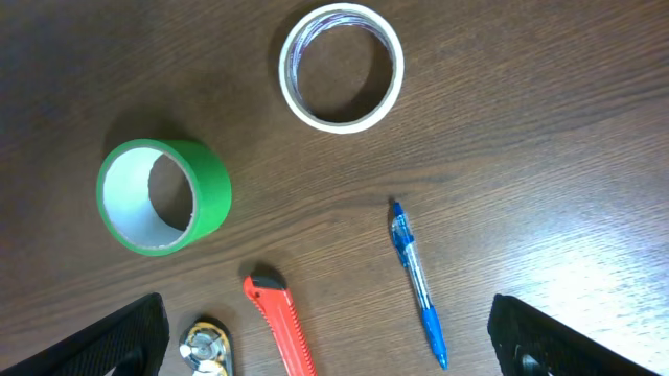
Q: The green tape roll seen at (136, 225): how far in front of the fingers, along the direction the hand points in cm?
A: 16.9
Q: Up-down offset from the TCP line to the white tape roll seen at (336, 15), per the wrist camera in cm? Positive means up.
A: +8.3
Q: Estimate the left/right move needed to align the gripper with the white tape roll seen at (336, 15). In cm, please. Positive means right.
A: +0.2
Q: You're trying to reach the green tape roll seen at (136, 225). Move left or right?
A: left
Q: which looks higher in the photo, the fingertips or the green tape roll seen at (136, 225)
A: the green tape roll seen at (136, 225)
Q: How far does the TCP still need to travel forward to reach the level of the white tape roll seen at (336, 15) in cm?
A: 20.2
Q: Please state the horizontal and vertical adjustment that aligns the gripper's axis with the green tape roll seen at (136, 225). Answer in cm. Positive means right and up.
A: [-16.3, -7.4]
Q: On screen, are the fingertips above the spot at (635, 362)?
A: yes
